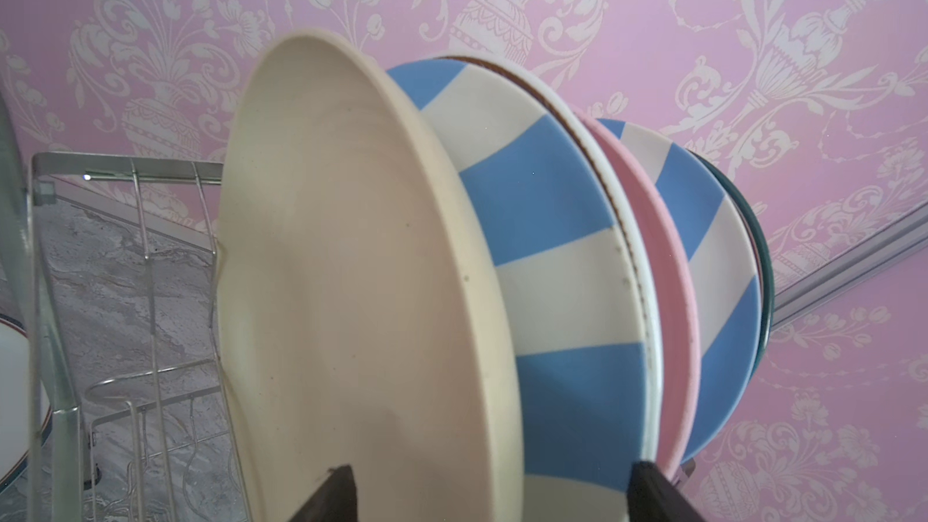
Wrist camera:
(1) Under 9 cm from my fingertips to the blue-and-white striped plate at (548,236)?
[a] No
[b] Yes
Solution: [b] Yes
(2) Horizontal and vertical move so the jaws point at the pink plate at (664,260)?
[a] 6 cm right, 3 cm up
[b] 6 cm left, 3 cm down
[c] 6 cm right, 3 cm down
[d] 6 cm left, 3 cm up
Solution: [a] 6 cm right, 3 cm up
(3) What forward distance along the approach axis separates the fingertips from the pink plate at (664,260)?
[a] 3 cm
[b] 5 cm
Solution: [b] 5 cm
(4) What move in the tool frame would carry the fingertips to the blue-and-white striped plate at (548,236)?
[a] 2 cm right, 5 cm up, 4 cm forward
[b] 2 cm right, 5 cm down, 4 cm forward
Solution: [a] 2 cm right, 5 cm up, 4 cm forward
